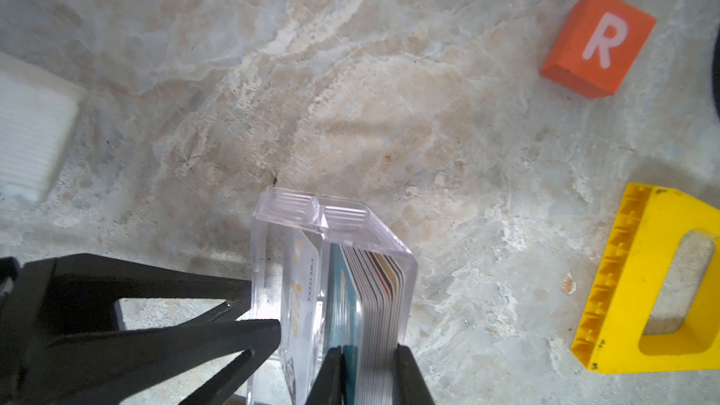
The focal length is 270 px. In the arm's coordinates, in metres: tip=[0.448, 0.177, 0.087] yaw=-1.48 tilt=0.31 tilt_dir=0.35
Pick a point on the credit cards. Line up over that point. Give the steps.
Credit cards: pixel (377, 317)
Going straight down, the gripper lands at: (366, 363)
Offset right in the picture ≈ 0.004 m
Offset up in the picture ≈ 0.022 m
Picture right, in the arm's axes = (cos(yaw), sin(yaw)) = (cos(-1.48), sin(-1.48)) = (0.091, -0.996)
Picture up, in the arm's axes = (-sin(yaw), cos(yaw)) = (0.996, 0.091)
Move = offset right * picture right + offset up * picture up = 0.004 * (0.091, -0.996) + 0.022 * (0.996, 0.091) = (0.022, -0.002) m
Goal = tip + move = (0.448, 0.177) + (0.022, -0.002) = (0.470, 0.175) m
Distance to move = sqrt(0.022^2 + (-0.002)^2) = 0.022 m
Lined up before moving (within 0.02 m)? 0.022 >= 0.02, so no
